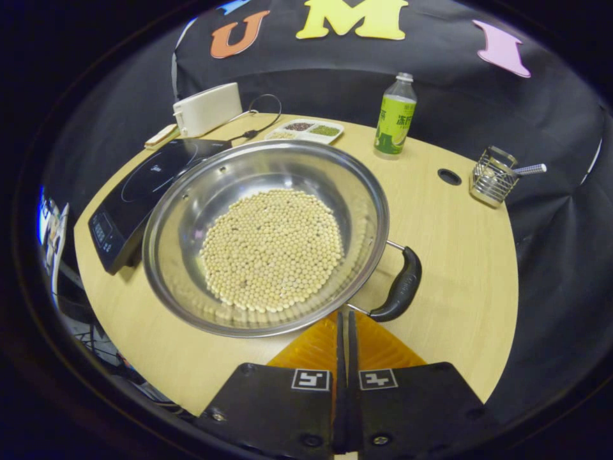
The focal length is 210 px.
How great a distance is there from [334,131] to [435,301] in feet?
1.478

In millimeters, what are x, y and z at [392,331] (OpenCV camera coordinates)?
(85, 121, 174)

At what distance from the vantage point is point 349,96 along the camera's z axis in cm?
50.4

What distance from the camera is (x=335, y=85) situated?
1.622 feet

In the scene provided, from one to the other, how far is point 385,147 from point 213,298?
1.331 ft

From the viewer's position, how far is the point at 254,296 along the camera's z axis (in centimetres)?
19.8

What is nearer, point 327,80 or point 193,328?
point 193,328

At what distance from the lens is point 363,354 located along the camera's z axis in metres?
0.085

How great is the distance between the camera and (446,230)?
0.249 meters

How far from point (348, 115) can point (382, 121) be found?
0.992 feet

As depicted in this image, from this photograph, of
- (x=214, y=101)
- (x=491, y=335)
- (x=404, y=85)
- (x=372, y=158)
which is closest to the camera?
(x=491, y=335)

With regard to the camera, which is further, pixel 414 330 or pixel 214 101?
pixel 214 101

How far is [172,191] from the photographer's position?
22.6 cm

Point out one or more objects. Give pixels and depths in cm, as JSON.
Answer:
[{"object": "table", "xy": [462, 255], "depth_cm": 21.8}, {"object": "green bottle", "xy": [394, 116], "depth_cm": 29.4}, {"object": "pot", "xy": [267, 236], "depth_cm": 24.7}]

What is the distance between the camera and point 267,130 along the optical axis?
19.29 inches

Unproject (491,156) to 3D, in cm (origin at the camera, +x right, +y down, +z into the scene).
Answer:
(29.9, -14.6, 21.3)

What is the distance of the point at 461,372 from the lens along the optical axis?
11.9 cm

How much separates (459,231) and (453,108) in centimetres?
44.4
